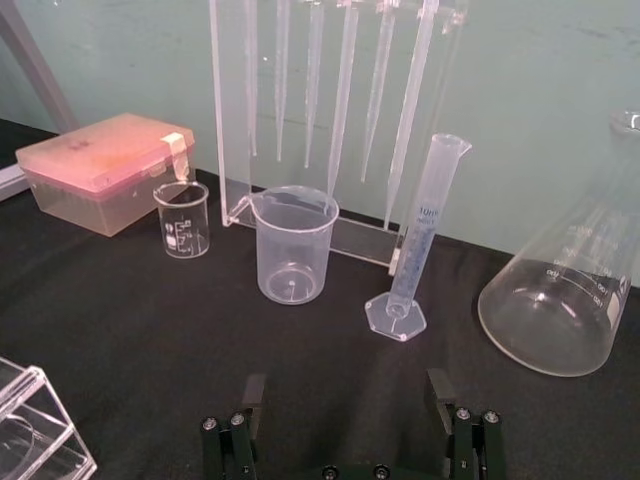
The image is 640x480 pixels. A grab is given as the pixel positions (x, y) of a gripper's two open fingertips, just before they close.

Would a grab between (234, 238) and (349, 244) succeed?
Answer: Yes

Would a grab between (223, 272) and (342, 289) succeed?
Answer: No

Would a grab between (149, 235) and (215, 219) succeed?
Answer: No

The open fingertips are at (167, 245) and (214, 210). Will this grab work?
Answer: No

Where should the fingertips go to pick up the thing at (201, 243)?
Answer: [[146, 209], [227, 240]]

